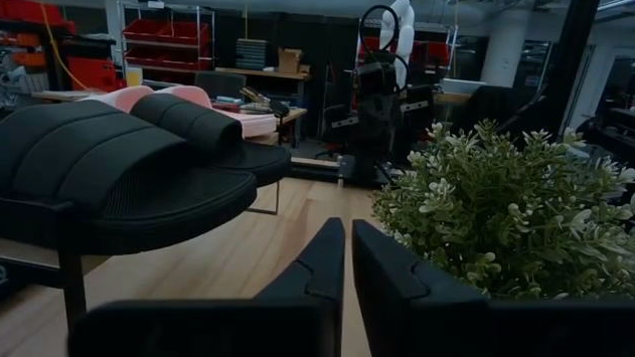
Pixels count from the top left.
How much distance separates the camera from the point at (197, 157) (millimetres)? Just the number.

252

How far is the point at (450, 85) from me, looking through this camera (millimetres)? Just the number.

2396

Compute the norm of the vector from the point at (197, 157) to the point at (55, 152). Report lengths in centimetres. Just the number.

9.3

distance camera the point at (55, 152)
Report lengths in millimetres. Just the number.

171

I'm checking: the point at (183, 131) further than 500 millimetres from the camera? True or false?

false

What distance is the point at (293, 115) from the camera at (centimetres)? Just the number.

234.1

